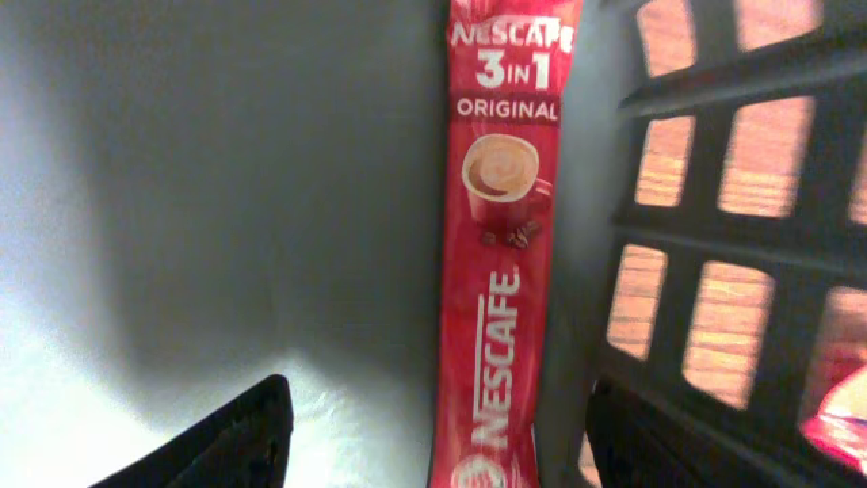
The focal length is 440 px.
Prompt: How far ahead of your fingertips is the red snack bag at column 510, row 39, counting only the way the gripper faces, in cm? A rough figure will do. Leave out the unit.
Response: 4

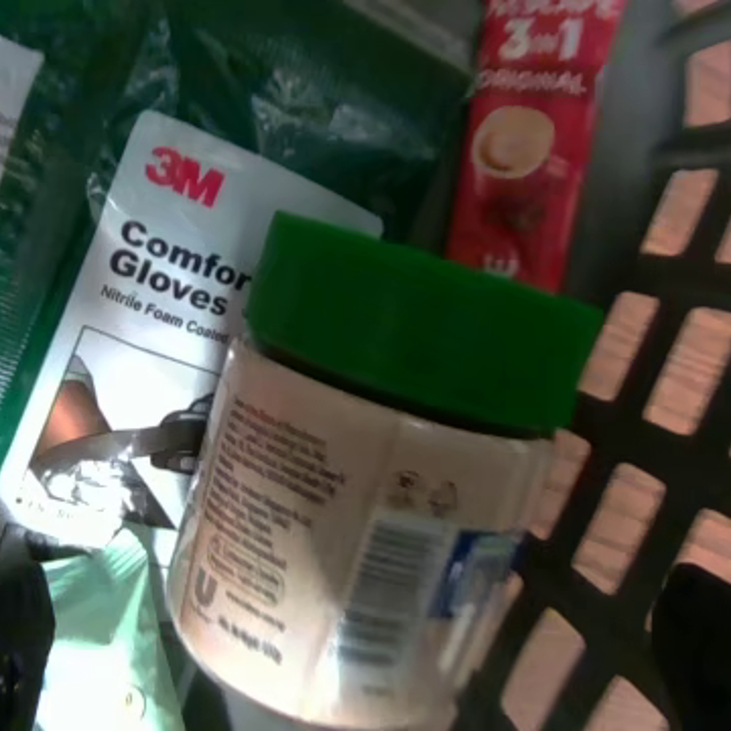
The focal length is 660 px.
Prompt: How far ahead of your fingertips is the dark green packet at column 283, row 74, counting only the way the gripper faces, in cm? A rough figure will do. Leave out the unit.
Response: 9

